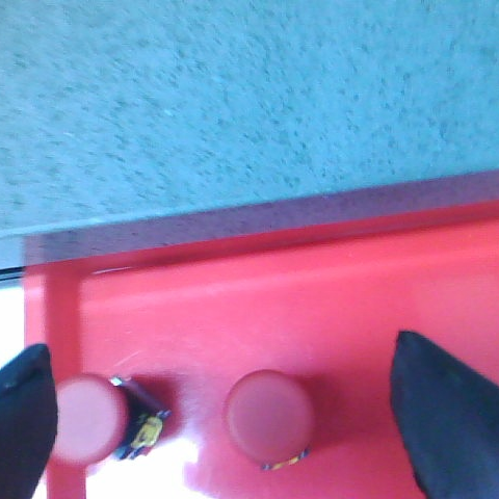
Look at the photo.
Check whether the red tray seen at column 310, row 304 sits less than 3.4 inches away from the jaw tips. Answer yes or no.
no
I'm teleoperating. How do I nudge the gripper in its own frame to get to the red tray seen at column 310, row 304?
right by 2.0 inches, down by 2.9 inches and forward by 6.9 inches
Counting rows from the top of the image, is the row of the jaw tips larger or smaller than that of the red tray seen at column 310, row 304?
larger
